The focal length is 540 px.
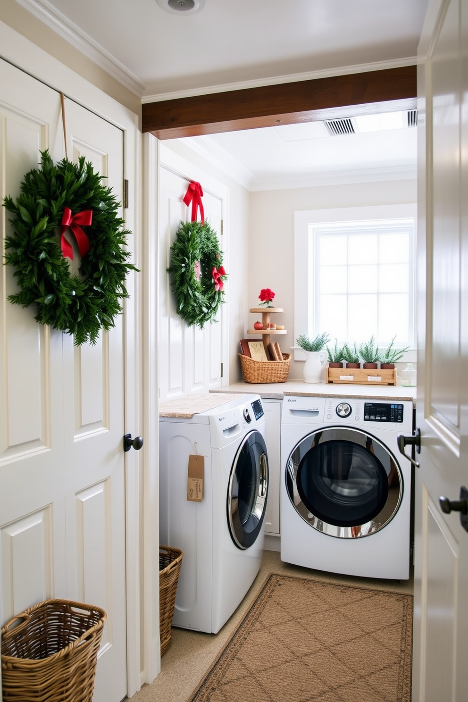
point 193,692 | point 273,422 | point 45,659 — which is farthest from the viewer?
point 273,422

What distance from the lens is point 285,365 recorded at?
3.68 metres

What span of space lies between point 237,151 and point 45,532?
2512 mm

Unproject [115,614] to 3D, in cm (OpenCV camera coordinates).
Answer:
(-42, 93, 192)

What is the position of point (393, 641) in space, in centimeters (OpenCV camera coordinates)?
(70, 128, 238)

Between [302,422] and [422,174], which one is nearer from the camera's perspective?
[422,174]

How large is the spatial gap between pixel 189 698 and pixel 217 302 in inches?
75.0

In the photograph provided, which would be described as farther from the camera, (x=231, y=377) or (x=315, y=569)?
(x=231, y=377)

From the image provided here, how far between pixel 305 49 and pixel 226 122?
0.38 metres

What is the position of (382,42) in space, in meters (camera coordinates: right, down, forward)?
(0.48, -0.99, 1.74)

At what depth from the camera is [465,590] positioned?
92 centimetres

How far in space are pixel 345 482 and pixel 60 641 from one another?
5.80 feet

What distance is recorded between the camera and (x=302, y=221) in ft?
12.6

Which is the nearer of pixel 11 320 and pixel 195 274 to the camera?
pixel 11 320

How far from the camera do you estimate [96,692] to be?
1781mm

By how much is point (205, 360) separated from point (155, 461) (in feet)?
3.72

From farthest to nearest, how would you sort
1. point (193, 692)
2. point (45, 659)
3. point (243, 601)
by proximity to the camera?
point (243, 601), point (193, 692), point (45, 659)

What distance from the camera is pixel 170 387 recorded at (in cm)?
277

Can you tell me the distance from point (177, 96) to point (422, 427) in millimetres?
1495

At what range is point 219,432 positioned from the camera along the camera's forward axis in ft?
7.71

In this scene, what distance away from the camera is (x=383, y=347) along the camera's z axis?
3.74 meters

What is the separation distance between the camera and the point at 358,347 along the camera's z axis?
376 centimetres

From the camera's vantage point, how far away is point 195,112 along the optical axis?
2.04 metres
